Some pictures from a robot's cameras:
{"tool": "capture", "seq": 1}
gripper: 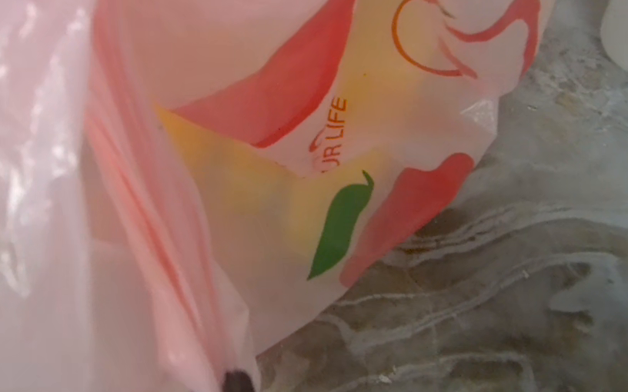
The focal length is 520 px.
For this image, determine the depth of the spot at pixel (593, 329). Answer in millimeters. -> 219
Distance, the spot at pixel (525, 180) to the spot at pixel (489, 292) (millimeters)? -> 45
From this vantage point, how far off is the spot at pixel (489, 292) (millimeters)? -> 221
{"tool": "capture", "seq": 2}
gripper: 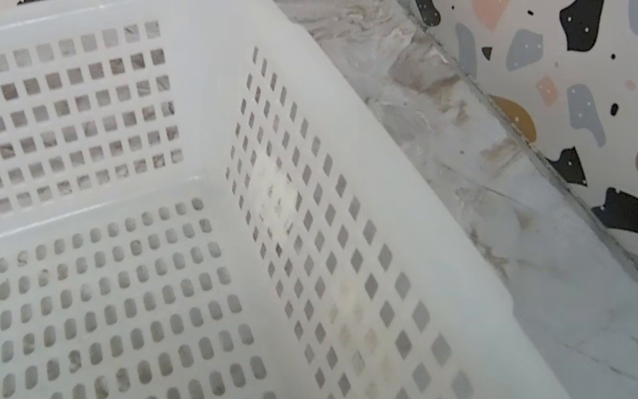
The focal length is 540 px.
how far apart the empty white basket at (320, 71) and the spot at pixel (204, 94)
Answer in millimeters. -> 81
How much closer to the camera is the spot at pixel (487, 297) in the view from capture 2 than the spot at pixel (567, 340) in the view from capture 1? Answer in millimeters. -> 69
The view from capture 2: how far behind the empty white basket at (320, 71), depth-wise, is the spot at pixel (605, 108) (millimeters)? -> 140
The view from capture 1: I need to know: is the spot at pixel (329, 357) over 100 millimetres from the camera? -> Yes
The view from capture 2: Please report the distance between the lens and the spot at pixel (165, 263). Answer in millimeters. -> 266
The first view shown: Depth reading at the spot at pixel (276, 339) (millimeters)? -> 207
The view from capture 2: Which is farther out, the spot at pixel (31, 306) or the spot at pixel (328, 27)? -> spot at pixel (328, 27)
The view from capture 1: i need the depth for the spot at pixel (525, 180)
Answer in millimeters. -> 228
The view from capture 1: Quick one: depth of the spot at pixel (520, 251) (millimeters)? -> 223
